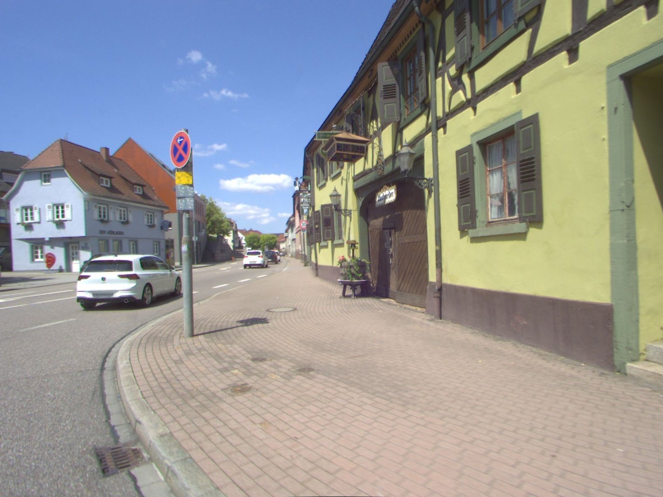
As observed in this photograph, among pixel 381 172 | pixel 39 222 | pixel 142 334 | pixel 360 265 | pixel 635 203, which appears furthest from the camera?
pixel 39 222

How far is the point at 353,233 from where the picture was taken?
13394 mm

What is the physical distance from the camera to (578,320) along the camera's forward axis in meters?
4.87

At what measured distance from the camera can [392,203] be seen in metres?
11.0

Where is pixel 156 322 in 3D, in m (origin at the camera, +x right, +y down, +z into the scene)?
(-3.65, 1.50, 8.51)

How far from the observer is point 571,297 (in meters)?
4.98

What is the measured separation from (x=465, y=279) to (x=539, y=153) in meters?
2.54

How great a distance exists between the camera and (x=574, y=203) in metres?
4.93

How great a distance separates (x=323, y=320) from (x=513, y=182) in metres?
4.31

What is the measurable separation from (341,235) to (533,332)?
385 inches

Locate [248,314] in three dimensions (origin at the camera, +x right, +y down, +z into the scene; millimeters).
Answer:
(-1916, 1472, 9444)

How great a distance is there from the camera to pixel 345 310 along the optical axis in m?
9.62

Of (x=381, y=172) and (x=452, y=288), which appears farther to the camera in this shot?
(x=381, y=172)

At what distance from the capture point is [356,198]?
13.4 meters

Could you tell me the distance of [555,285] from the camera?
206 inches

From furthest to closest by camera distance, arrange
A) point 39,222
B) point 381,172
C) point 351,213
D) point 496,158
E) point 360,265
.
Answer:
point 39,222
point 351,213
point 360,265
point 381,172
point 496,158

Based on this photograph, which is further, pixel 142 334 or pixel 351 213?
pixel 351 213

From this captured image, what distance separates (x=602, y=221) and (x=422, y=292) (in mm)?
5361

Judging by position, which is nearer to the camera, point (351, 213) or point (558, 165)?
point (558, 165)

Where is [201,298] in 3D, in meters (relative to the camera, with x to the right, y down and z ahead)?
(-4.17, 1.56, 13.07)

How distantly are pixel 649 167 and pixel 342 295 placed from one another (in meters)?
9.08

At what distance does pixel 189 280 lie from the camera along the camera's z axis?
21.0 metres

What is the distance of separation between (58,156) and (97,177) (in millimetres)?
2907
